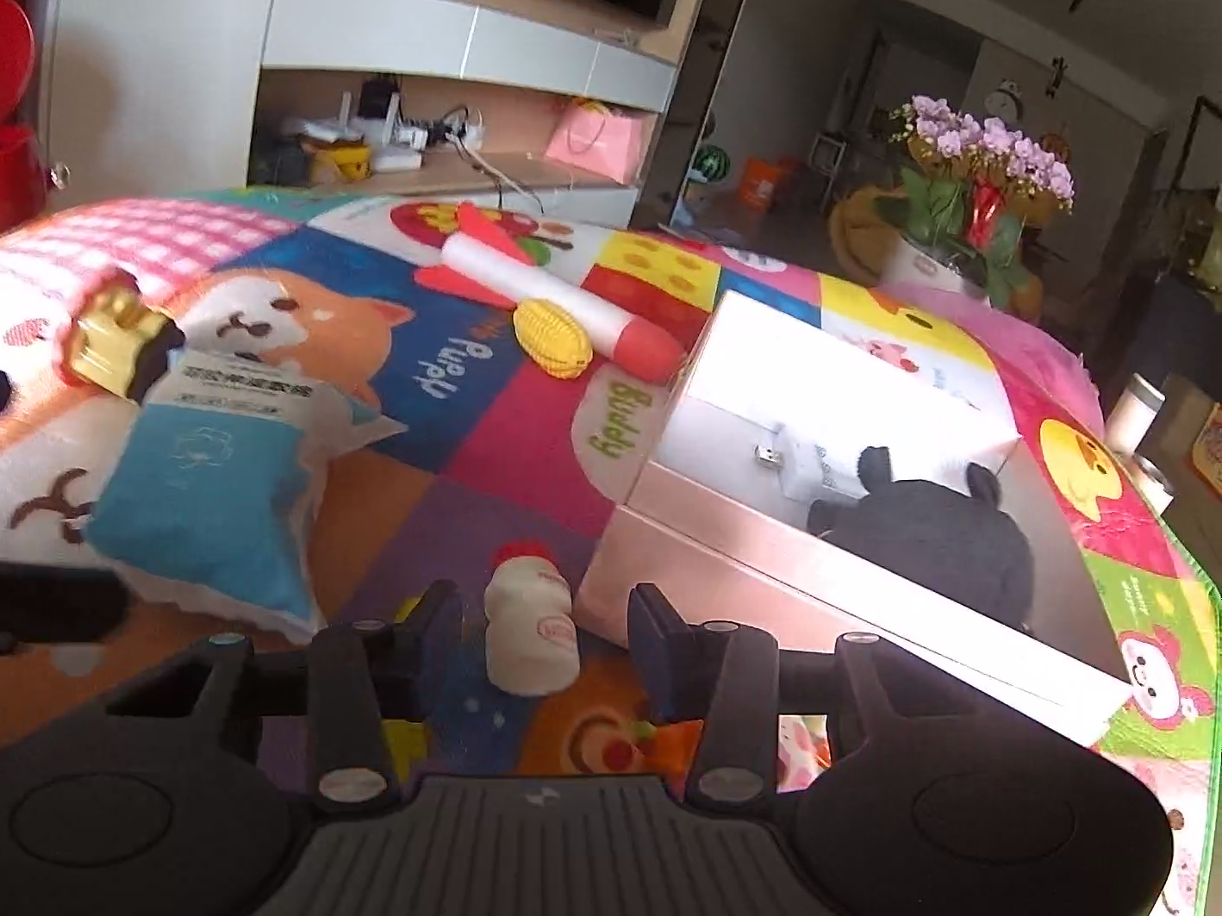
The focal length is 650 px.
<question>Suppose this photo were printed on window glass so it reads correctly from indoors. Seen from indoors, is the black plush at pixel <930, 527> to the right or left of the small white bottle at pixel <533, 635>?</question>
<answer>right</answer>
<question>If you walked around to the far side and faced the camera, would the black plush at pixel <930, 527> be on your right or left relative to the small white bottle at pixel <533, 635>?</question>
<answer>left</answer>
